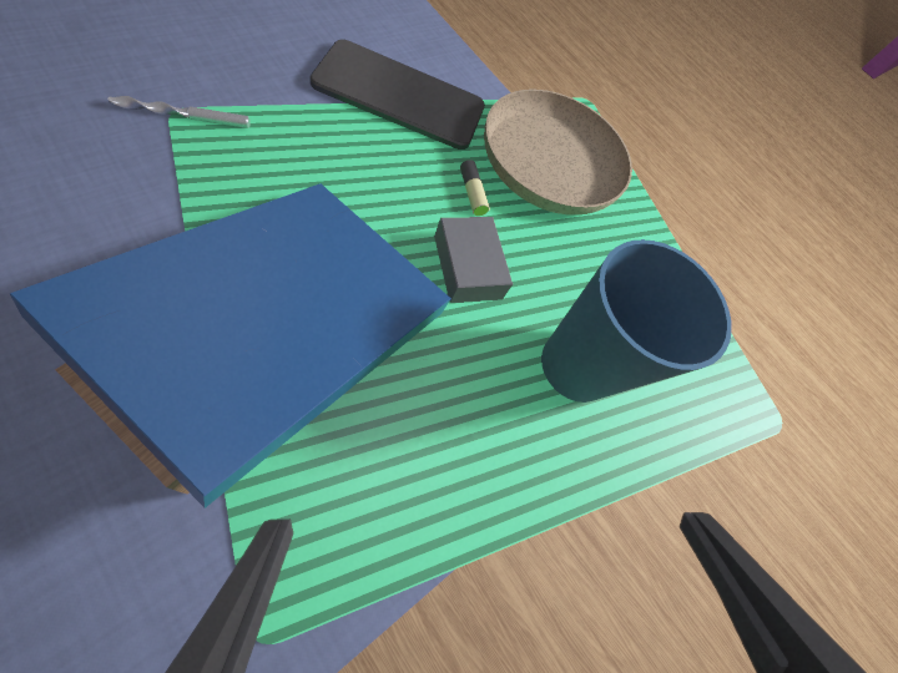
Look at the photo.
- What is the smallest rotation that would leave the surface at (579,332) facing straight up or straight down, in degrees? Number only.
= 83
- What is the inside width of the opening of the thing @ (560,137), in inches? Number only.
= 6
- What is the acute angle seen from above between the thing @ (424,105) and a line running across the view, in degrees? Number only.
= 16
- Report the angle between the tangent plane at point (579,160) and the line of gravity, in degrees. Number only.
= 90
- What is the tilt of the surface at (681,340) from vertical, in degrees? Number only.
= 7
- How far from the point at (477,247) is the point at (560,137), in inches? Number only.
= 8
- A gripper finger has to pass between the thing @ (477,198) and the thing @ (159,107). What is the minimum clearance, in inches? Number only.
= 7
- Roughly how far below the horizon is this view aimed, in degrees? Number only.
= 62
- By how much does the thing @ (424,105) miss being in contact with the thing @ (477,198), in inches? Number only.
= 1
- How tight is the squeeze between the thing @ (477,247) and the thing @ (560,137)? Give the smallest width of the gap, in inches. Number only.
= 2
